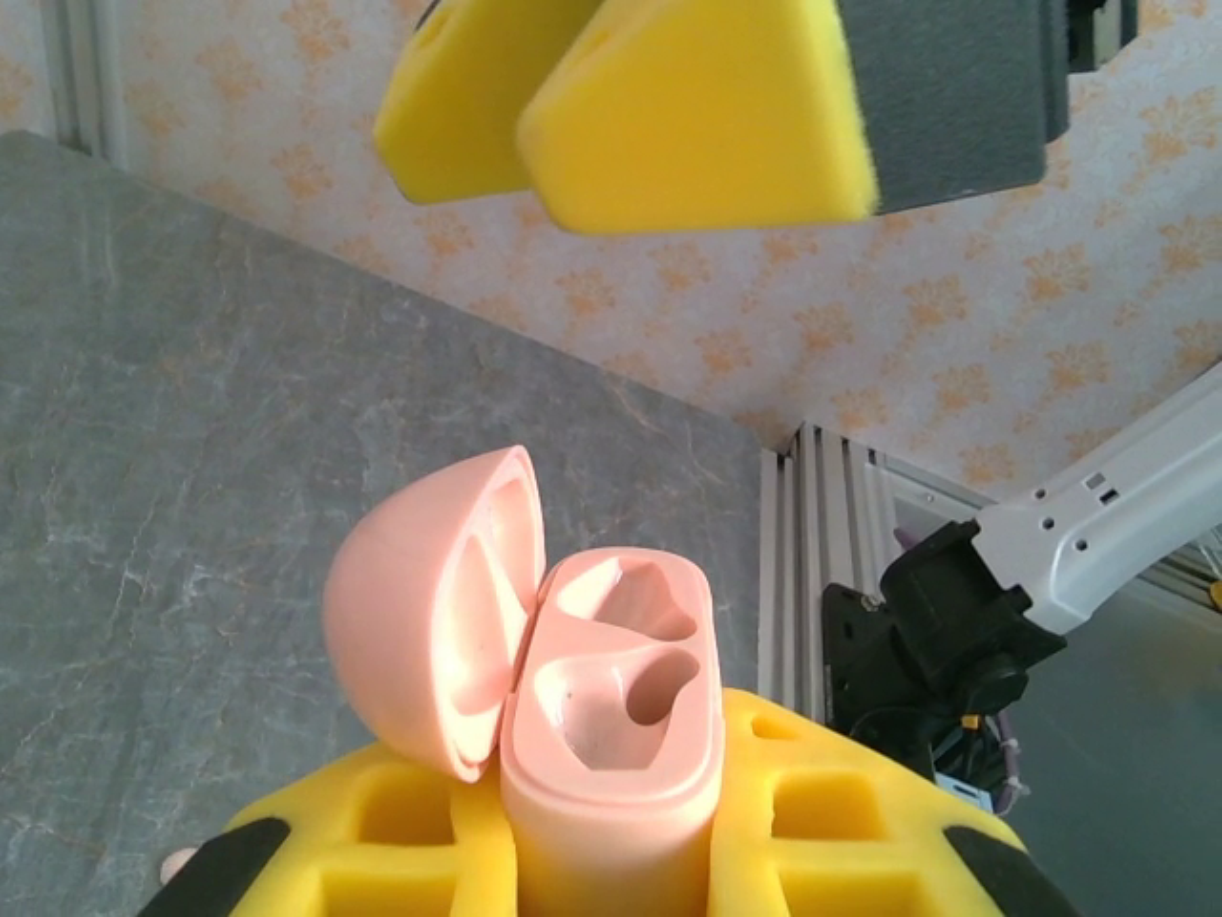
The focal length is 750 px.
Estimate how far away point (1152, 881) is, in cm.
48.2
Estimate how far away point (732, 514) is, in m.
0.60
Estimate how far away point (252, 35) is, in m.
0.63
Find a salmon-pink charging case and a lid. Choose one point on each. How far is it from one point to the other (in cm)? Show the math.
Salmon-pink charging case: at (583, 669), depth ≈ 7.4 cm
Lid: at (430, 597), depth ≈ 6.0 cm
Offset in the image plane ≈ 1.5 cm
Depth offset = 7.4 − 6.0 = 1.4 cm
Straight-line distance = √(offset in the image plane² + depth offset²) = √(1.5² + 1.4²) = 2.1 cm
